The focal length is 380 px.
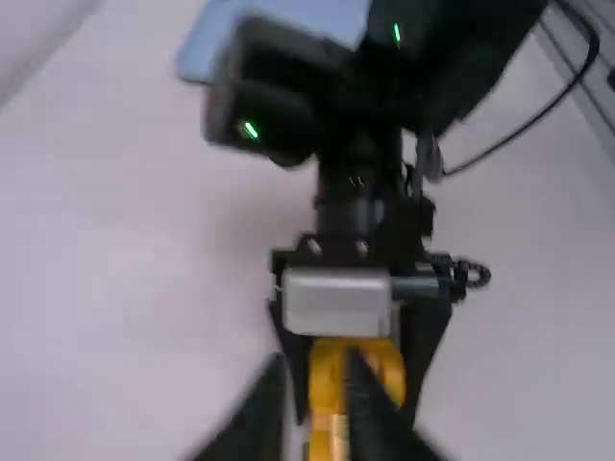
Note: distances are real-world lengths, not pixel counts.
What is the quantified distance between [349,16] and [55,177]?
438 mm

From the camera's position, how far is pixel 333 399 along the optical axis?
8.34 inches

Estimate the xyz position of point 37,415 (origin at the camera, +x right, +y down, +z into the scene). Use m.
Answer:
(-0.171, 0.112, 0.229)

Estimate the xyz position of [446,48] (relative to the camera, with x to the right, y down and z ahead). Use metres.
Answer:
(0.058, -0.083, 0.166)

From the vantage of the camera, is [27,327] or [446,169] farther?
[446,169]

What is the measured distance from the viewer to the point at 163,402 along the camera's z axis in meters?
0.235

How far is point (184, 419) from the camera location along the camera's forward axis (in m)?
0.229

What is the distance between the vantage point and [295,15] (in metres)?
0.542

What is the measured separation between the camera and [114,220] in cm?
32.3

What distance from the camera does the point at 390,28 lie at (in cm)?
18.2

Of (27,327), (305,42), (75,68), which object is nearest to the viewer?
(305,42)

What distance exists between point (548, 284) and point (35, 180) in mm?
461

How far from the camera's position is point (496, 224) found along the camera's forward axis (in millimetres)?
330

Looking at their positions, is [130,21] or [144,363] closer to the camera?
[144,363]

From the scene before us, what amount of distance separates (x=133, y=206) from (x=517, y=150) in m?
0.384

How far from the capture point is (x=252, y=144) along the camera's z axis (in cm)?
18.9

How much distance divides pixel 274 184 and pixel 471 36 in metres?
0.224

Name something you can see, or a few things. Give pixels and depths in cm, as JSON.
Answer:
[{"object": "yellow car", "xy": [327, 370], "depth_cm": 21.8}]
